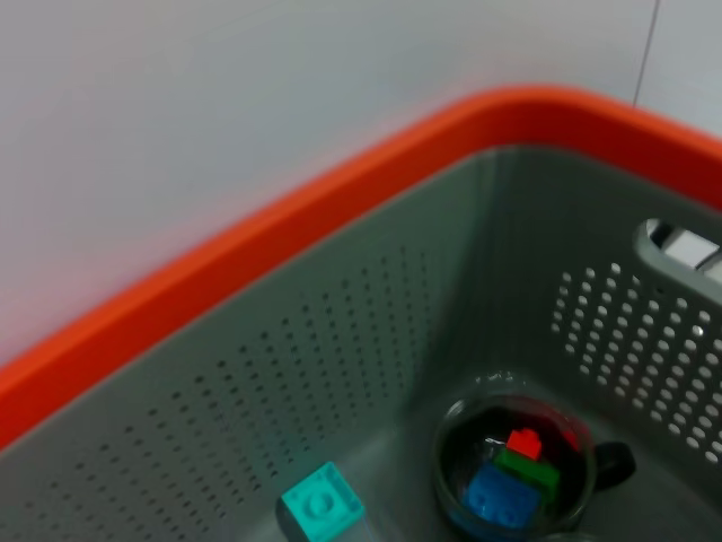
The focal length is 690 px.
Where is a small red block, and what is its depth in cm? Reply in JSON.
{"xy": [525, 443], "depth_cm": 35.5}
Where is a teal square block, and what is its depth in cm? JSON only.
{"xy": [324, 505], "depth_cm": 35.9}
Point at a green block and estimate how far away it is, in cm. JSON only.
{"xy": [539, 474], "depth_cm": 34.6}
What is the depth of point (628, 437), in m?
0.368
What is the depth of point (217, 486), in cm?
31.5
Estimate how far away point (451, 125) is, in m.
0.272
